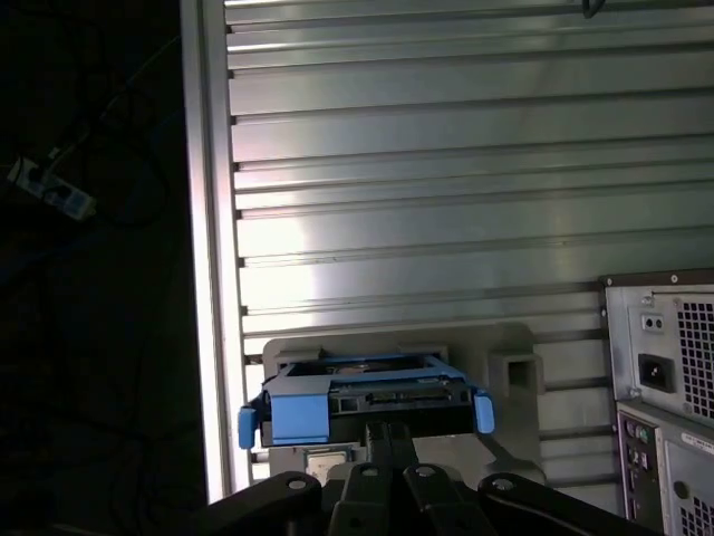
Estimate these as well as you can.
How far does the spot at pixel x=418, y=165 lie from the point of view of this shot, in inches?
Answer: 14.5 inches
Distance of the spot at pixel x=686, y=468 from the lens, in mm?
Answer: 282 millimetres
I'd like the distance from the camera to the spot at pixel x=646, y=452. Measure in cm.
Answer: 31.7 centimetres
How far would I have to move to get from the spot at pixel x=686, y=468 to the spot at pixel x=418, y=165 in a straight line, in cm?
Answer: 28.3 centimetres
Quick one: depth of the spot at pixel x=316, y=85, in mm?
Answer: 370 millimetres
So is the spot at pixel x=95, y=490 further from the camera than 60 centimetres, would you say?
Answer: yes
